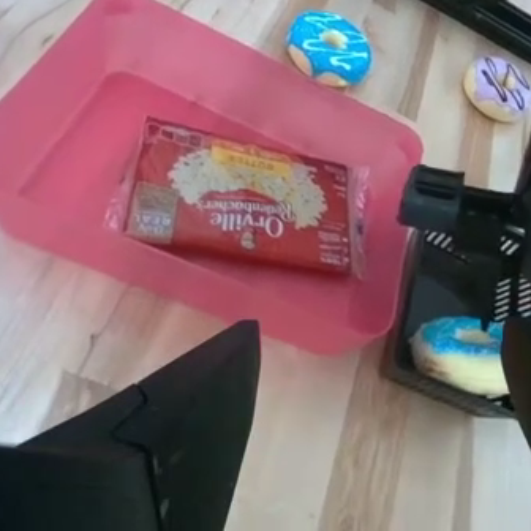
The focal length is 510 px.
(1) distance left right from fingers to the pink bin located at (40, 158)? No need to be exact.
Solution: left: 21 cm
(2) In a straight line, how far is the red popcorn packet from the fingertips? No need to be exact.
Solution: ~27 cm
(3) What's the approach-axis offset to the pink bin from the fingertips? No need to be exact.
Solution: ~24 cm
